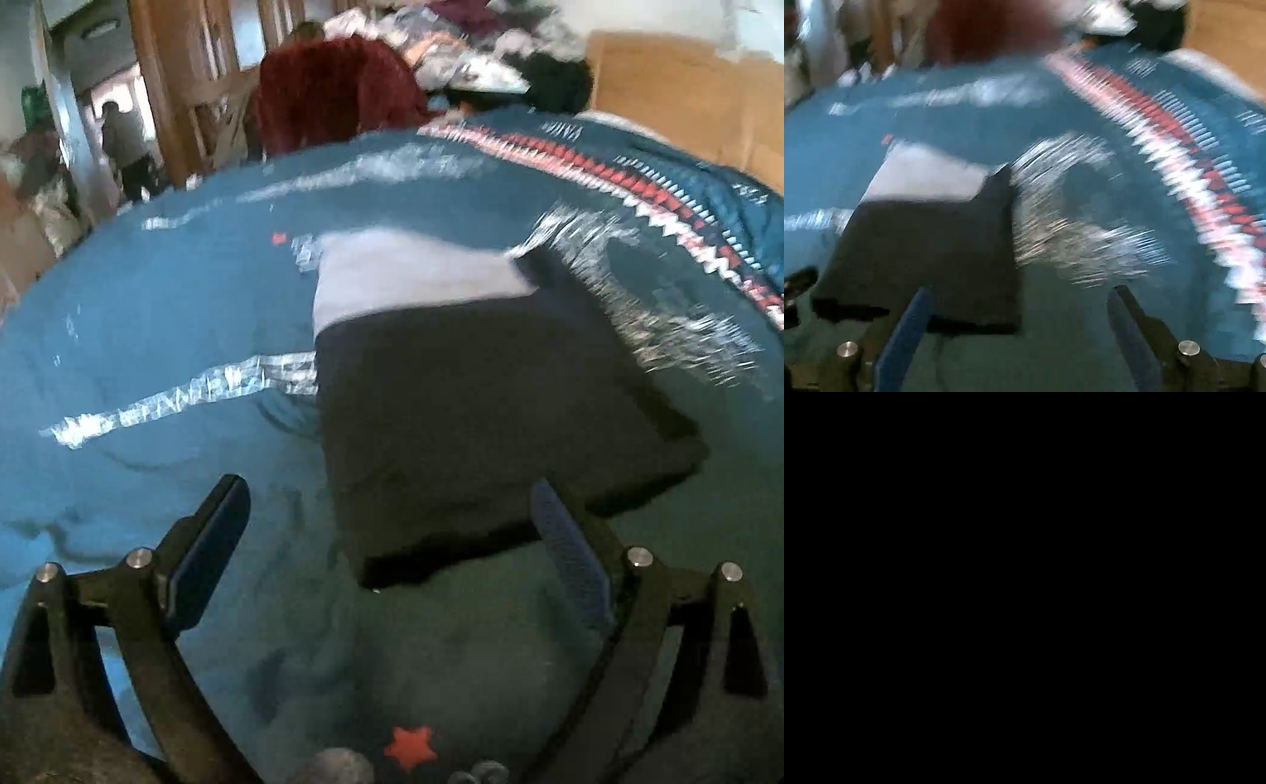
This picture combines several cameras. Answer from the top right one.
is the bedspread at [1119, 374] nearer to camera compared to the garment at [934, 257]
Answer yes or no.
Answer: Yes
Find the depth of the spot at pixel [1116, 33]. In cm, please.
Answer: About 120.7 cm
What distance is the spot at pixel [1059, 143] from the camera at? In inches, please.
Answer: About 21.1 in
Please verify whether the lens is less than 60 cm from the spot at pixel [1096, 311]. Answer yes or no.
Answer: Yes
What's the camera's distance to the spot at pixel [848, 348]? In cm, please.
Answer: About 6.7 cm
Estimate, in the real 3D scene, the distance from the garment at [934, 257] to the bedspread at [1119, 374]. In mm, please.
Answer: About 224 mm
